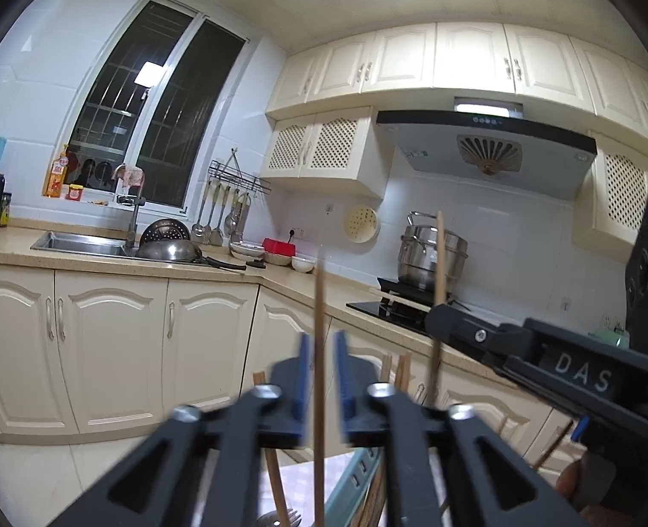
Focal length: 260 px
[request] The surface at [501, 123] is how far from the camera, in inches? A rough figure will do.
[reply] Depth: 26 in.
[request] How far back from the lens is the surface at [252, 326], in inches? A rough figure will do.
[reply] It's about 46 in away.
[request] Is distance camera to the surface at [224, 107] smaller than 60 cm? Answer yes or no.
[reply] no
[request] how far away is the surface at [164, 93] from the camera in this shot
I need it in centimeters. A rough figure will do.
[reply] The camera is 107 cm from the surface at [164, 93].
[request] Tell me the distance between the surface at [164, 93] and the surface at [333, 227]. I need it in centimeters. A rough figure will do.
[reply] They're about 137 cm apart.
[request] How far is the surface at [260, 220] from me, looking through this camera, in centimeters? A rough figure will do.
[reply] I'd estimate 178 cm.
